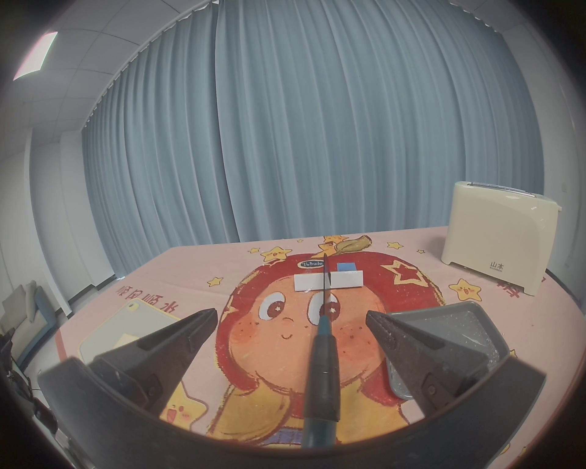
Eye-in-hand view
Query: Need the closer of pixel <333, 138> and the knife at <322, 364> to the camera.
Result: the knife at <322, 364>
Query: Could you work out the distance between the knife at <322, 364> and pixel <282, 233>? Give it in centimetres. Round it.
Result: 98 cm
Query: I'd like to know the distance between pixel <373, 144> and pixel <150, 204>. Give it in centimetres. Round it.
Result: 186 cm
